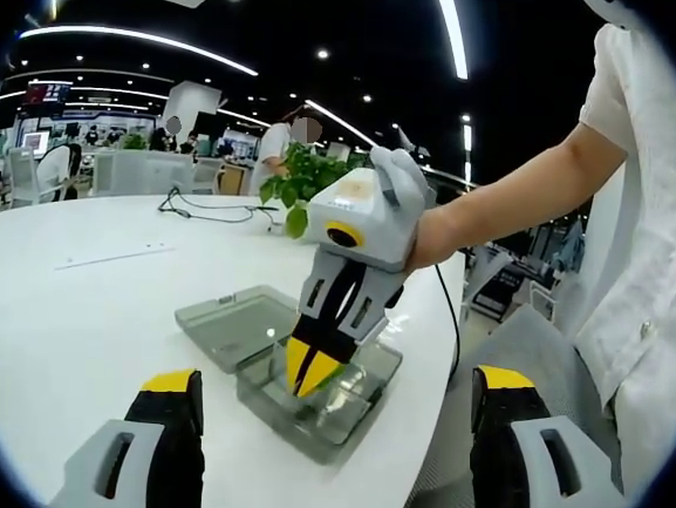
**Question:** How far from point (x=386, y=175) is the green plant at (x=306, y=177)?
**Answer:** about 58 centimeters

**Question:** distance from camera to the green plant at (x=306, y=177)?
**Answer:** about 70 centimeters

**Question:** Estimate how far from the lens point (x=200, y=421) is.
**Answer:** about 7 centimeters

